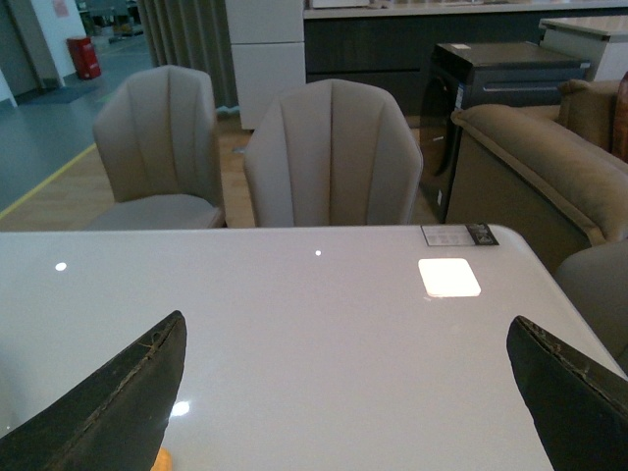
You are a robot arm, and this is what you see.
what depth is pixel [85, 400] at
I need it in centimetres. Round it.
approximately 7cm
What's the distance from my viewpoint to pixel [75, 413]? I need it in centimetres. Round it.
approximately 7cm
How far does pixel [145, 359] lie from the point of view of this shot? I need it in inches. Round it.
approximately 3in
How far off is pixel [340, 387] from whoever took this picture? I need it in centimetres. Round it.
approximately 51cm
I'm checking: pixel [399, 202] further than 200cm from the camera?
no
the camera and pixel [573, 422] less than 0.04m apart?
no
